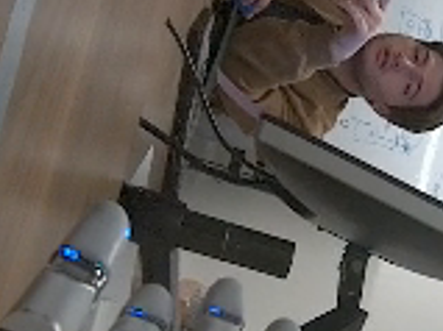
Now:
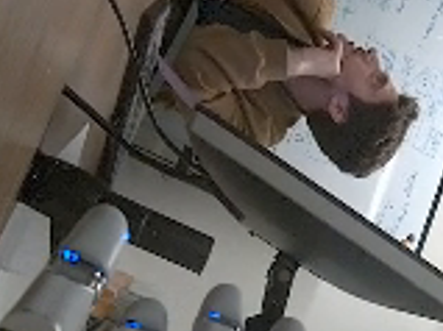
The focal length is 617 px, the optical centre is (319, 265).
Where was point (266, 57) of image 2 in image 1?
[305, 49]
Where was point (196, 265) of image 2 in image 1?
[282, 271]
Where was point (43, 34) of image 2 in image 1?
[121, 74]
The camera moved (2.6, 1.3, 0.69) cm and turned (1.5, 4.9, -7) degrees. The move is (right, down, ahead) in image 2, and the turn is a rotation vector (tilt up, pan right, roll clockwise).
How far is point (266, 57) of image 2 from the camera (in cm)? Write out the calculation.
In image 1: (305, 49)
Lens distortion: small, but non-square pixels can throw off triangulation
Estimated depth ≈ 123.6 cm
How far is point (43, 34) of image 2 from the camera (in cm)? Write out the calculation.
In image 1: (121, 74)
Lens distortion: small, but non-square pixels can throw off triangulation
Estimated depth ≈ 40.8 cm
